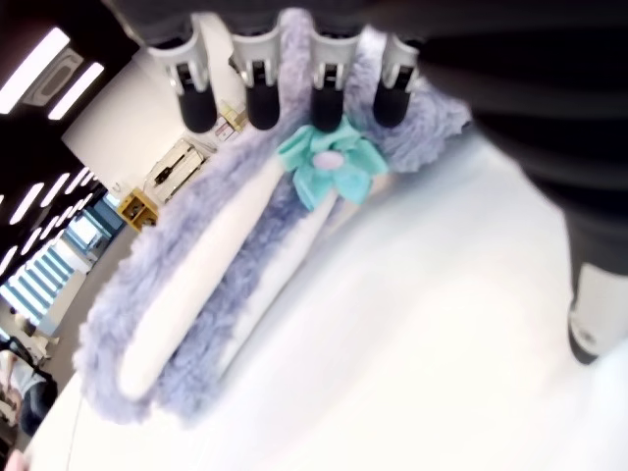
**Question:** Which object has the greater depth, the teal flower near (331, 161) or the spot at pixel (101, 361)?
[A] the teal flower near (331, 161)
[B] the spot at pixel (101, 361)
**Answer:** A

